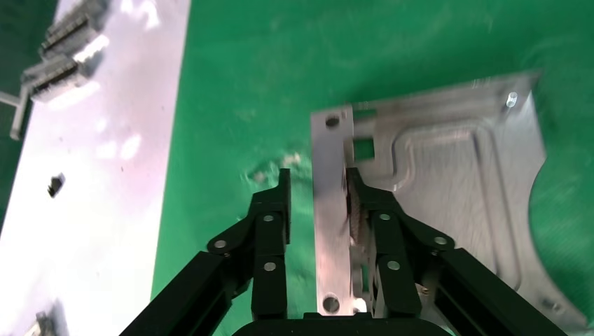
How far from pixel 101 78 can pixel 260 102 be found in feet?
1.44

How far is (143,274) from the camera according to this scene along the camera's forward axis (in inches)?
14.75

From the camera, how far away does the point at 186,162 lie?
0.24 meters

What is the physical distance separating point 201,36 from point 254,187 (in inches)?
6.04

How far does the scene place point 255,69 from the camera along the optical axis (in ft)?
0.79

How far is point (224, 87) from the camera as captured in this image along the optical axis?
9.64 inches

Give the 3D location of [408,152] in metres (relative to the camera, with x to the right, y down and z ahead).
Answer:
(0.066, -0.011, 0.182)

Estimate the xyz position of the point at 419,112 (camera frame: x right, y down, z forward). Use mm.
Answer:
(73, -36, 183)

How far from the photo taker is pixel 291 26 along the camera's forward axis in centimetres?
23.9

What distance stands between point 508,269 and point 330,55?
0.17 m

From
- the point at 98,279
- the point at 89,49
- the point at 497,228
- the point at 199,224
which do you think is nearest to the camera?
the point at 497,228

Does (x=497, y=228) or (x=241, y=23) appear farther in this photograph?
(x=241, y=23)

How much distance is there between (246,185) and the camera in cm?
21.5

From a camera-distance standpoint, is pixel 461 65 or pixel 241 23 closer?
pixel 461 65

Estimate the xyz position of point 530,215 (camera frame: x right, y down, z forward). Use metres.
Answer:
(0.118, 0.022, 0.153)

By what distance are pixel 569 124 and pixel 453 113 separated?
0.06m

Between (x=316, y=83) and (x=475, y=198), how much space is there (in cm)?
12.6

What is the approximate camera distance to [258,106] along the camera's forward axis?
0.753 ft

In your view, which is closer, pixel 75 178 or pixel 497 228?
pixel 497 228

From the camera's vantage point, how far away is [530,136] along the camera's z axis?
0.530 feet

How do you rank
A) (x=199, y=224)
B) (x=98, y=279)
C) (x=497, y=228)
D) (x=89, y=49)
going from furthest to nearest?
(x=89, y=49), (x=98, y=279), (x=199, y=224), (x=497, y=228)

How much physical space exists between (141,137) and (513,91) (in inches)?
17.44

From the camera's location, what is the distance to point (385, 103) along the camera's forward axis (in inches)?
7.48
